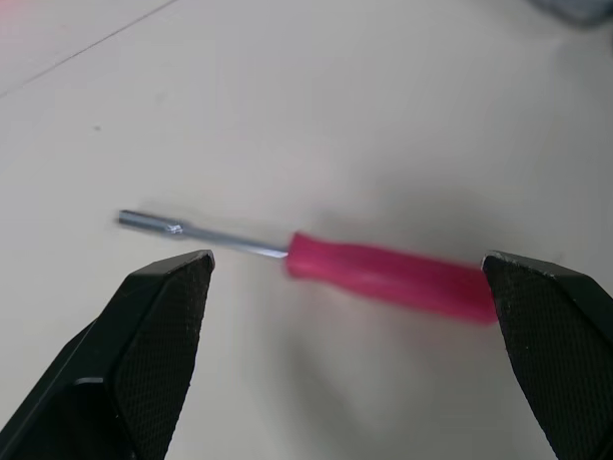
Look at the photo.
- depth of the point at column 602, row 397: 6 centimeters
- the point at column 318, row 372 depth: 14 centimeters
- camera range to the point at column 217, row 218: 18 centimeters
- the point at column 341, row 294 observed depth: 15 centimeters
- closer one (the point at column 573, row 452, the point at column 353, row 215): the point at column 573, row 452
